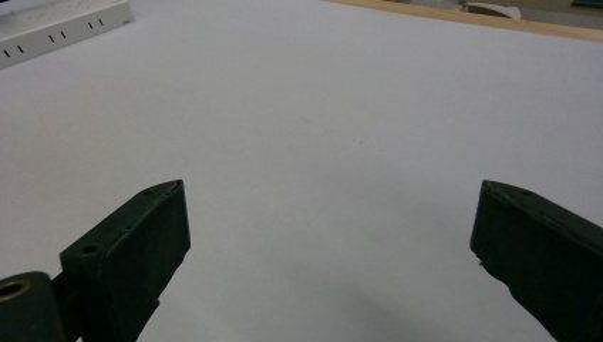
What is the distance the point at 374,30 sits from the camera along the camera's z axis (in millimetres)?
335

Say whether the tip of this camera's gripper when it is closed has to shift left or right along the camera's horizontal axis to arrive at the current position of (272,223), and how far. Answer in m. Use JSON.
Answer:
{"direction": "left", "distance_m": 0.025}

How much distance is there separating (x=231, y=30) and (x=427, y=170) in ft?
0.927

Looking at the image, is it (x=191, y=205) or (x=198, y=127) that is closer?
(x=191, y=205)

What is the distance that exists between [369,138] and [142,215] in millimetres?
170

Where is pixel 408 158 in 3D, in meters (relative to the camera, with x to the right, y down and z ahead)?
(0.069, -0.007, 0.197)

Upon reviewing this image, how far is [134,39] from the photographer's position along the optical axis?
36.0cm

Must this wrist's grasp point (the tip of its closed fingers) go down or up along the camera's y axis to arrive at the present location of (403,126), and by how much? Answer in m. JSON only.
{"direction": "up", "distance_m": 0.038}

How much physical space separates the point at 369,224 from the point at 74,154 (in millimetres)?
210

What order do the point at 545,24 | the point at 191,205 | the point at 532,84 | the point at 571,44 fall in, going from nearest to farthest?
the point at 191,205 < the point at 532,84 < the point at 571,44 < the point at 545,24

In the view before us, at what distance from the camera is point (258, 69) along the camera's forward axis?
29.0 centimetres

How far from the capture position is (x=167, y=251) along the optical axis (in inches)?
2.97

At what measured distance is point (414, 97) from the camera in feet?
0.799

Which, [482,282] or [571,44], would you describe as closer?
[482,282]

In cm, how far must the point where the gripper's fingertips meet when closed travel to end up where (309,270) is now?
5.6

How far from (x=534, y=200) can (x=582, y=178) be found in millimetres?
146

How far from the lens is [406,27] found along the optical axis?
1.103 ft

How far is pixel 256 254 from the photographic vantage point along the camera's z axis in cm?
15.7

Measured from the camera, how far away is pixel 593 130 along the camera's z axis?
0.673ft

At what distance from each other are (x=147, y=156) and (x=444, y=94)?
228mm

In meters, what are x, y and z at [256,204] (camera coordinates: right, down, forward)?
(-0.026, 0.020, 0.179)

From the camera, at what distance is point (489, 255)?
0.085 meters

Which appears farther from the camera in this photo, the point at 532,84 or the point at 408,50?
the point at 408,50

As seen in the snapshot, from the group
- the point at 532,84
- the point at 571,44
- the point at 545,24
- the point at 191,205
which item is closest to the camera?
the point at 191,205

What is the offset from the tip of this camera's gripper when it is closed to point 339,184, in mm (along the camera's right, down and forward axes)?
(14, 2, 74)

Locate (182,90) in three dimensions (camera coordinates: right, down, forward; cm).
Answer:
(-10.4, -7.1, 27.3)

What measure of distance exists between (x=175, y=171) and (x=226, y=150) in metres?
0.036
